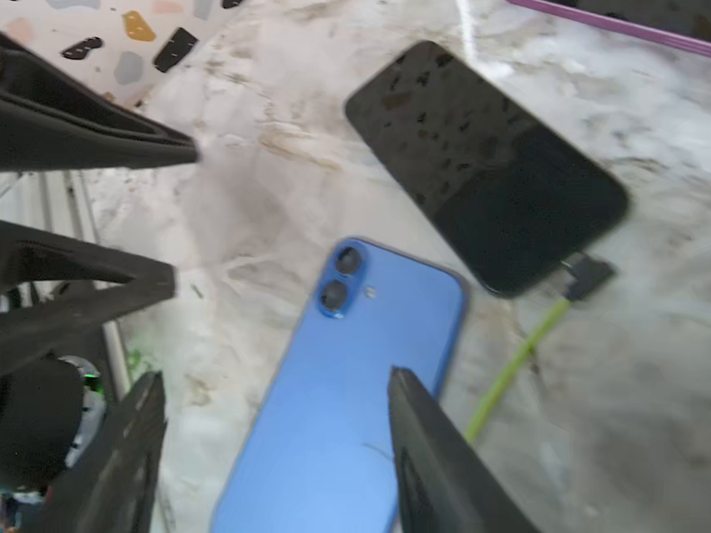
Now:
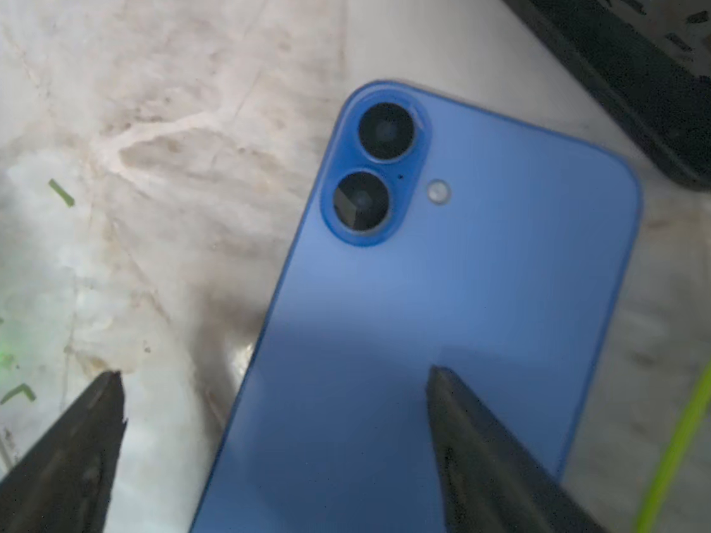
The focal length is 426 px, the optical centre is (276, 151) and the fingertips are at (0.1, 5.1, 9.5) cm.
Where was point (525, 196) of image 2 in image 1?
[410, 294]
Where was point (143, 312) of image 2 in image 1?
[226, 356]
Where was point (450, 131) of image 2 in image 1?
[378, 261]
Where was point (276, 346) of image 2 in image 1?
[286, 371]
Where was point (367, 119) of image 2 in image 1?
[340, 254]
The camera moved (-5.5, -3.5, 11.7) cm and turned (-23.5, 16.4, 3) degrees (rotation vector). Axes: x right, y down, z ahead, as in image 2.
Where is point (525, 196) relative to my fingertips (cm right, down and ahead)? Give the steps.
In image 1: (410, 294)
Lens distortion: small
Without the rotation = (410, 294) rotated by (23.5, -16.4, -3) degrees = (282, 107)
Parallax in x = 282 - 525 = -243 px
Pixels from centre = 282 - 276 = 6 px
Depth = (focal length · move right - pixels from centre · move ahead) / parallax = (426 · (-5.5) - 6 · 11.7) / (-243) = (-2343 - 70.2) / (-243) = -2413.2 / (-243) = 9.9 cm
Right of the camera = (x - centre x) · depth / focal length = (525 - 276) · 9.9 / 426 = 5.8 cm
Down from the camera = (y - centre y) · depth / focal length = (196 - 151) · 9.9 / 426 = 1.0 cm
From the fingertips = (right, down, depth) - fingertips = (5.8, 1.0, 9.9) - (0.1, 5.1, 9.5) = (5.7, -4.1, 0.4) cm
If I closed now, would that point be between the fingertips? no
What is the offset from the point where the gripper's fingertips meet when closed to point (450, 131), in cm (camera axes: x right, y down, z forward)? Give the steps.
In image 1: (378, 261)
Lens distortion: small
Without the rotation = (378, 261) rotated by (23.5, -16.4, -3) degrees = (253, 80)
Parallax in x = 253 - 450 = -197 px
Pixels from centre = 253 - 276 = -23 px
Depth = (focal length · move right - pixels from centre · move ahead) / parallax = (426 · (-5.5) - (-23) · 11.7) / (-197) = (-2343 - (-269.1)) / (-197) = -2073.9 / (-197) = 10.5 cm
Right of the camera = (x - centre x) · depth / focal length = (450 - 276) · 10.5 / 426 = 4.3 cm
Down from the camera = (y - centre y) · depth / focal length = (131 - 151) · 10.5 / 426 = -0.5 cm
From the fingertips = (right, down, depth) - fingertips = (4.3, -0.5, 10.5) - (0.1, 5.1, 9.5) = (4.2, -5.6, 1.0) cm
If I closed now, would that point be between the fingertips? no
